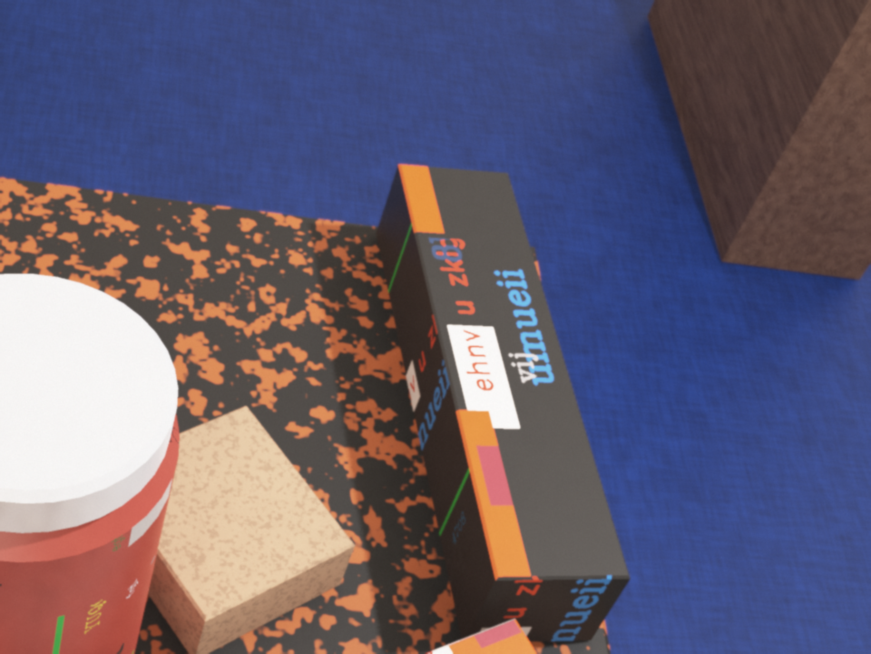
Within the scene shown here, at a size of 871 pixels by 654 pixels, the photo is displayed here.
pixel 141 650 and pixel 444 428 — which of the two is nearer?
pixel 141 650

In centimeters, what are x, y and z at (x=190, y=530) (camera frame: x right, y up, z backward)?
(-7.3, -6.0, -44.2)

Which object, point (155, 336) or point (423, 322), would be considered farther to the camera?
point (423, 322)

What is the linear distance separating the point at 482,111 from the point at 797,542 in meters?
0.676

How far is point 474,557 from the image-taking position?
0.460 metres

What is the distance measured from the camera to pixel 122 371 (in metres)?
0.340

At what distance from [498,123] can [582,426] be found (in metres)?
1.389

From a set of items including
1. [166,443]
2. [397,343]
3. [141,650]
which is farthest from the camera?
[397,343]

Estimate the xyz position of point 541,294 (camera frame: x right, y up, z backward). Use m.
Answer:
(0.038, 0.012, -0.530)

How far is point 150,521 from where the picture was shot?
0.345 metres

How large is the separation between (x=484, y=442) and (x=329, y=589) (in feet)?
0.220

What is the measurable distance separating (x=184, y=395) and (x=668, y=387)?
1159 mm

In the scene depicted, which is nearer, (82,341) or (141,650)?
(82,341)

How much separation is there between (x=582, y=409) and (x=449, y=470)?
1.083 m

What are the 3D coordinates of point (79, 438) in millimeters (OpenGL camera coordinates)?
(-78, -24, -324)

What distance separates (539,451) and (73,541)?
7.47 inches

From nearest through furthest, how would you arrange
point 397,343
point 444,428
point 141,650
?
point 141,650 → point 444,428 → point 397,343

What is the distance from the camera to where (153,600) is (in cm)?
44.8

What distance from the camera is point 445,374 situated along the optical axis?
1.625 feet

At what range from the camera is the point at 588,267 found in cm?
171.2

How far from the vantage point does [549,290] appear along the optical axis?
166.9 centimetres

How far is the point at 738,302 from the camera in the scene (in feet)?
5.707

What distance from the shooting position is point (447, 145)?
1.795 meters
